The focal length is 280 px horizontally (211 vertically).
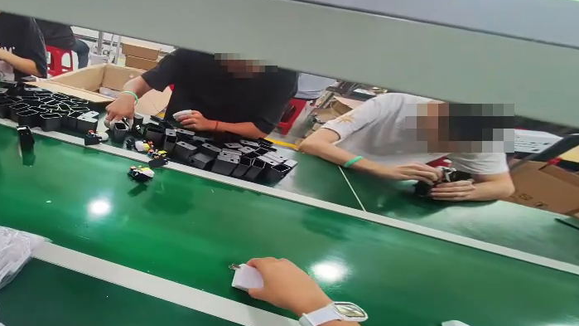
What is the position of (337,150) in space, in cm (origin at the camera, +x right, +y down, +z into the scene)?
(14.5, -5.4, 125.3)

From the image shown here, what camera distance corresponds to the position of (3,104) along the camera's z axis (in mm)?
582

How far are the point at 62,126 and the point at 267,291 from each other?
2.527ft

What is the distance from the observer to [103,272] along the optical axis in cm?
33.3

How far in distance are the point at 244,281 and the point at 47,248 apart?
1.068 feet

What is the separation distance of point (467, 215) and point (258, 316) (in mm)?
910

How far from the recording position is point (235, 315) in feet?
1.31

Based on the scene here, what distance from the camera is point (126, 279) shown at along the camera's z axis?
0.35 metres

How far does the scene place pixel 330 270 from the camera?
66.1cm

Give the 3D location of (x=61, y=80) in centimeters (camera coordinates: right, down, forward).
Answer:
(-92.7, -54.1, 103.4)

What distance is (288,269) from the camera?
415 mm

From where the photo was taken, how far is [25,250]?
26.8 centimetres

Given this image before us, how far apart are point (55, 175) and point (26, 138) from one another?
0.813 feet

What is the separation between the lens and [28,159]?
53.6 cm

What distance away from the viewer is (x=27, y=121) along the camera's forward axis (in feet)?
1.89

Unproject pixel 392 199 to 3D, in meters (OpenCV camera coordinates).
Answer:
(0.296, 0.167, 1.195)
